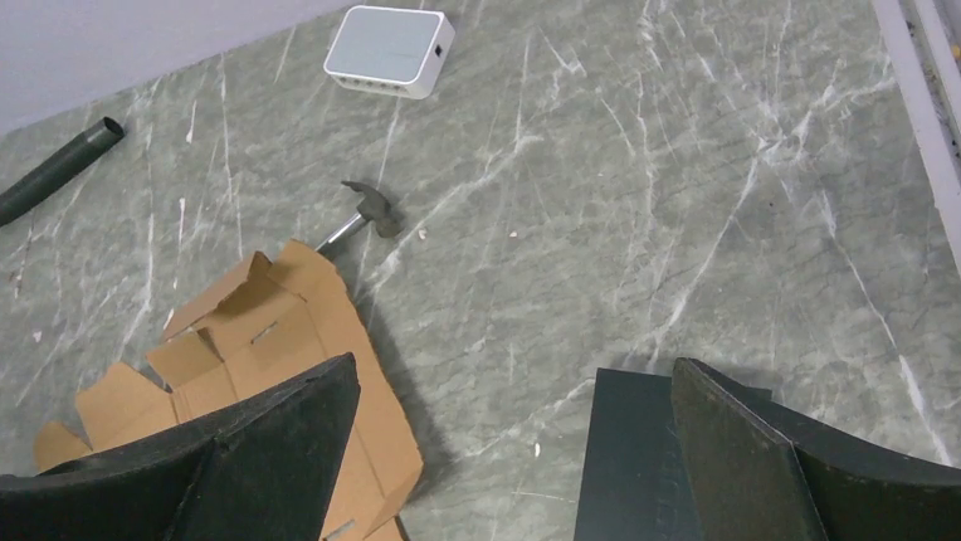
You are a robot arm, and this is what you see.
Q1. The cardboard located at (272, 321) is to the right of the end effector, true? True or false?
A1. false

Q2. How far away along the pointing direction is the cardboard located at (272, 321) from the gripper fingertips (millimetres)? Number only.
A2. 196

